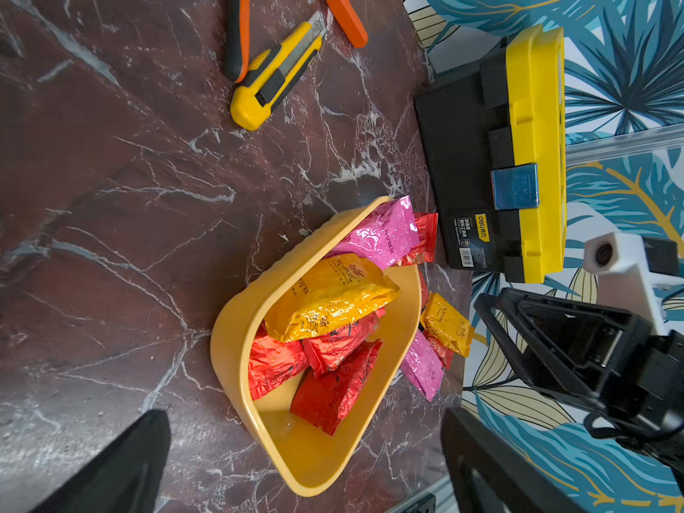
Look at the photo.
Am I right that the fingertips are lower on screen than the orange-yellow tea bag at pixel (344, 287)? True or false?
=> True.
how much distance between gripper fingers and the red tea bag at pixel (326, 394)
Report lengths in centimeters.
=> About 18.8 cm.
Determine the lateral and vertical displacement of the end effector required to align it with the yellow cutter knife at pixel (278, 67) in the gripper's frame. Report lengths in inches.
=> Left by 0.9 in, then up by 4.4 in.
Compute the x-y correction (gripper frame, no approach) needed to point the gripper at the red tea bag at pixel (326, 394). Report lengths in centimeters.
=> Right by 2.1 cm, then down by 14.0 cm.
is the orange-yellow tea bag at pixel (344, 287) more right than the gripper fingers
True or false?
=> True.
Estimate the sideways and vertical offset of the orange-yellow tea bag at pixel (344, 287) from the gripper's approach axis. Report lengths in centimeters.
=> Right by 3.2 cm, then down by 3.5 cm.
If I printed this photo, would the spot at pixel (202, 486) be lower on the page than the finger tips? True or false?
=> True.
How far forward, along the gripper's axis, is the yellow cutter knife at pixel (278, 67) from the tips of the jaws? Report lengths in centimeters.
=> About 22.8 cm.
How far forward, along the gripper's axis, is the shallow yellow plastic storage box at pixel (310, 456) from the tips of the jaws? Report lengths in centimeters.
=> About 8.5 cm.
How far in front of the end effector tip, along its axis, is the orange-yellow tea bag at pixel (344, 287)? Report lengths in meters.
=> About 0.131 m.
